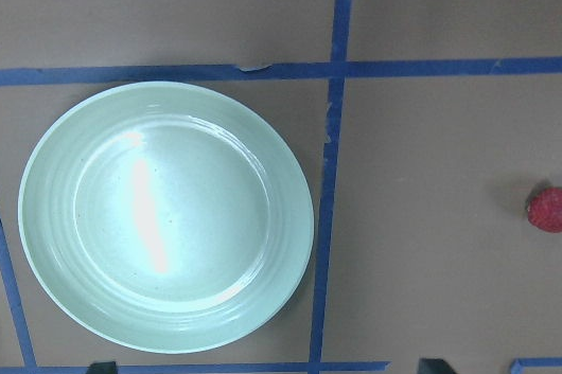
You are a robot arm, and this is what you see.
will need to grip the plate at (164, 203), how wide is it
around 7.6 inches
